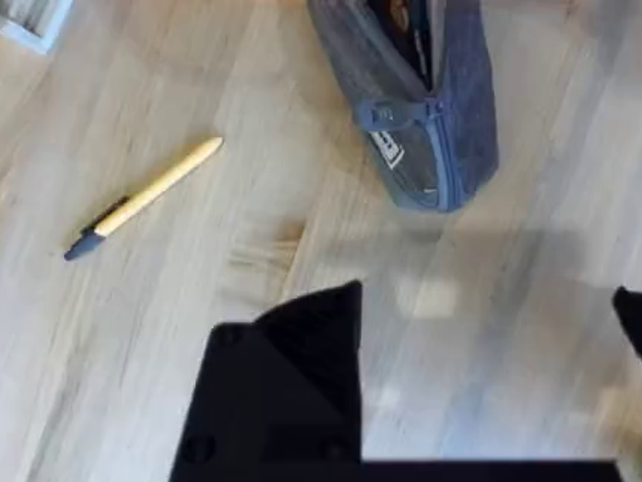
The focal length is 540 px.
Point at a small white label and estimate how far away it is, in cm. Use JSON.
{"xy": [390, 149], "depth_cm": 33.6}
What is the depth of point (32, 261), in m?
0.418
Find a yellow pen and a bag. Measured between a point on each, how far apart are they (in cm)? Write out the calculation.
Yellow pen: pixel (124, 209), depth ≈ 40.0 cm
Bag: pixel (406, 49), depth ≈ 31.3 cm
Offset in the image plane ≈ 21.6 cm
Depth offset = 40.0 - 31.3 = 8.7 cm
Total distance = sqrt(offset in the image plane^2 + depth offset^2) = sqrt(21.6^2 + 8.7^2) = 23.3 cm
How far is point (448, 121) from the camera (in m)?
0.302
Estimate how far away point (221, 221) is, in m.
0.397
